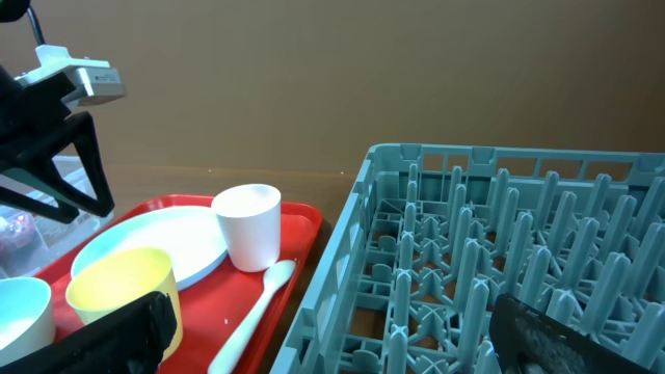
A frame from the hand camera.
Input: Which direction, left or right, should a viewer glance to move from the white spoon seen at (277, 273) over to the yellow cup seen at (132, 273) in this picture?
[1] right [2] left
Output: 2
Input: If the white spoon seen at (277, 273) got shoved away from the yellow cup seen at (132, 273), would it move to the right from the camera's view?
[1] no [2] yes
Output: 2
